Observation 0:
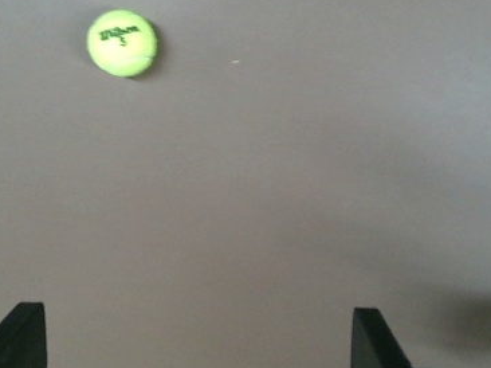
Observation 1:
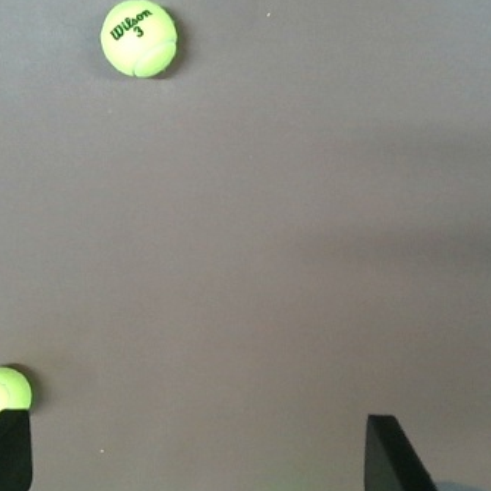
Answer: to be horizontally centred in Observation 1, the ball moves right.
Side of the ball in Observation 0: left.
